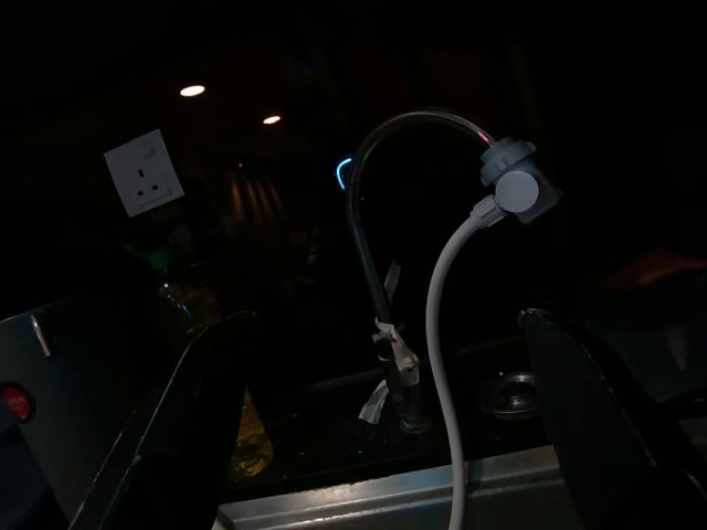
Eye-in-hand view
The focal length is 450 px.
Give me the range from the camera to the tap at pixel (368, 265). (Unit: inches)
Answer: About 17.0 inches.
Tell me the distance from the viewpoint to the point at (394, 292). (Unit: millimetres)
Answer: About 490 millimetres.
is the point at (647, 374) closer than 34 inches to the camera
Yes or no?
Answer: Yes.
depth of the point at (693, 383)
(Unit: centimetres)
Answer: About 38.3 centimetres.
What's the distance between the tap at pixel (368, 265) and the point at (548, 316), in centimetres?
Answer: About 34.2 centimetres.
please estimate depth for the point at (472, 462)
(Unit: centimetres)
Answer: About 40.5 centimetres.
